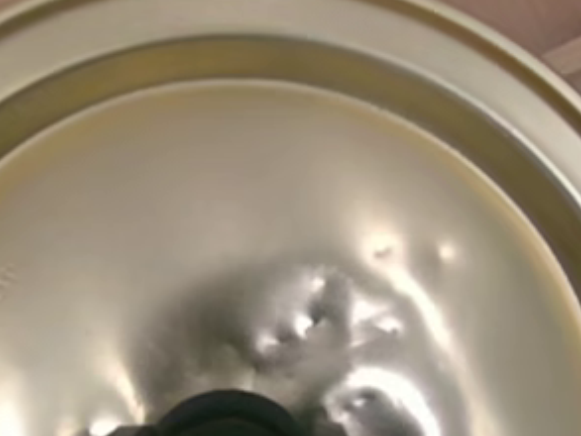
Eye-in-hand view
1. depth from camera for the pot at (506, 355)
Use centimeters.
14.4 cm.
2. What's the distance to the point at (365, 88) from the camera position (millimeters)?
The depth is 147 mm.
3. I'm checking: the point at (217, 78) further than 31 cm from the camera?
no
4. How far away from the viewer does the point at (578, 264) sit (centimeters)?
Roughly 14.4 cm from the viewpoint.
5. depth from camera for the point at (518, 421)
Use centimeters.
The point at (518, 421) sits about 14.3 cm away.
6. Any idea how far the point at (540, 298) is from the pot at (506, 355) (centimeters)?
That's roughly 1.3 cm.
